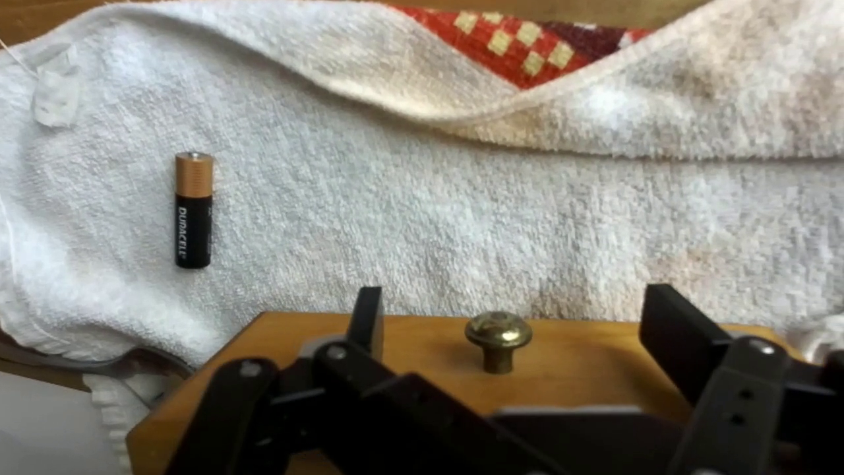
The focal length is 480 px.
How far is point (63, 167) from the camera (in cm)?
21.2
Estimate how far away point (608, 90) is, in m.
0.159
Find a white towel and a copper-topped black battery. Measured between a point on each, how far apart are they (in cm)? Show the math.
White towel: at (422, 218), depth ≈ 19.0 cm
Copper-topped black battery: at (192, 223), depth ≈ 20.0 cm
Gap in the image plane ≈ 9.5 cm
Depth gap = 20.0 − 19.0 = 1.0 cm
Distance = √(gap in the image plane² + depth gap²) = √(9.5² + 1.0²) = 9.6 cm
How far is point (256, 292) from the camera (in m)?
0.217
